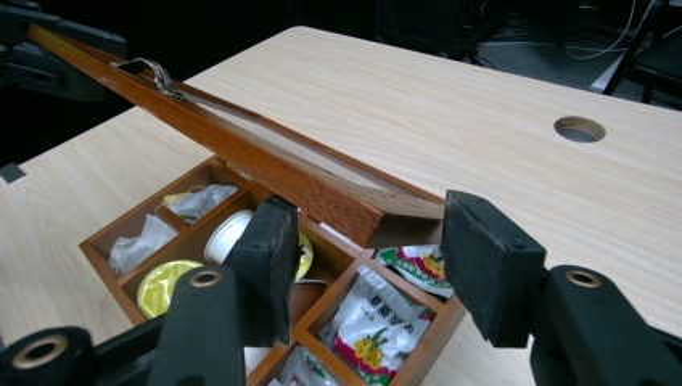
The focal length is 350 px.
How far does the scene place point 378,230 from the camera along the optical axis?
0.255ft

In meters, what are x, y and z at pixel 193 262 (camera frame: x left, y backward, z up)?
(0.115, -0.272, -0.055)

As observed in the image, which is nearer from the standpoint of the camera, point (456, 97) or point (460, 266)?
point (460, 266)

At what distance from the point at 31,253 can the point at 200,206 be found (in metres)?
0.205

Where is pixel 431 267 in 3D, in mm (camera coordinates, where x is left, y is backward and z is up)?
(-61, -232, -50)

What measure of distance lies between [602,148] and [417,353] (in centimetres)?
31.6

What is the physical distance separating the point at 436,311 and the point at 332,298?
6.4 cm

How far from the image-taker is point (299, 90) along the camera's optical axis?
51.5 cm

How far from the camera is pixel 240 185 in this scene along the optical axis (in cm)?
30.9

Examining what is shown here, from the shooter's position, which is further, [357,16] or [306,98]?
[357,16]

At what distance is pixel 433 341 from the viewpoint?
0.195 m

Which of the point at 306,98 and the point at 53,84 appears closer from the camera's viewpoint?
the point at 53,84

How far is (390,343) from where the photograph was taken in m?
0.204

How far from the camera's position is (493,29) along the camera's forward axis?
1929 millimetres

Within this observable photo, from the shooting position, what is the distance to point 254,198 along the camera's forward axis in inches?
11.81

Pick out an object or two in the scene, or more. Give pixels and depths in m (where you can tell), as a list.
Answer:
- lid [266,161]: 0.094 m
- metal clasp [156,74]

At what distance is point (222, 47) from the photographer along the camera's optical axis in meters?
1.056

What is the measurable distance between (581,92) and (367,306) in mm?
406
